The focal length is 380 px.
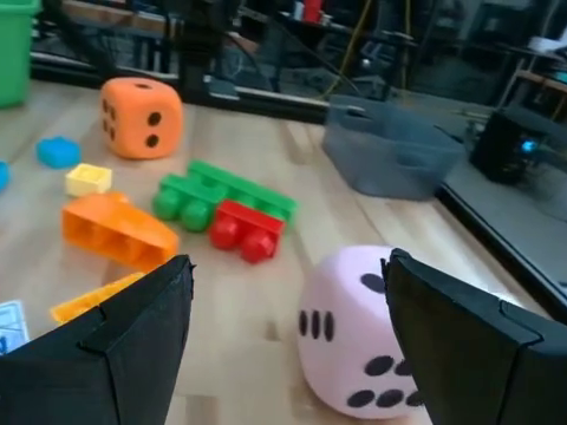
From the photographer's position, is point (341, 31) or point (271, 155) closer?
point (271, 155)

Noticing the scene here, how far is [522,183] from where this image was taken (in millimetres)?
3433

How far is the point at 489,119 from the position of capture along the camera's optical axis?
3.461 meters

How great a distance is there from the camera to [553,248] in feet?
8.483

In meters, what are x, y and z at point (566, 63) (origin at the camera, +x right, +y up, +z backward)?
(2.417, 1.281, -3.415)

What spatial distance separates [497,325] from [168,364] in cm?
6.5

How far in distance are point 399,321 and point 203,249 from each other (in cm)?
26.5

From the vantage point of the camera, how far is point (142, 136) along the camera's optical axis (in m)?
0.442

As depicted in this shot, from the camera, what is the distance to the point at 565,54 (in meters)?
3.413

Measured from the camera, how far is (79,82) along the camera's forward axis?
25.16 inches

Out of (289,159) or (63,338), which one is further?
(289,159)

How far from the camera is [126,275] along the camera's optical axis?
293 millimetres

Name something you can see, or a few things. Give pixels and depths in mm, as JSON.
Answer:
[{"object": "green bricks", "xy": [219, 193], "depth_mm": 370}, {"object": "pink dotted die", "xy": [370, 328], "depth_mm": 202}]

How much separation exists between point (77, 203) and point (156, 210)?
75 mm

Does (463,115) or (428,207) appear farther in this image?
(463,115)

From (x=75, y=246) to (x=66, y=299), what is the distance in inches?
2.38

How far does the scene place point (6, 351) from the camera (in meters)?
0.198

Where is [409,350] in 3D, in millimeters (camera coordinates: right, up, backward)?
(30, -33, -94)
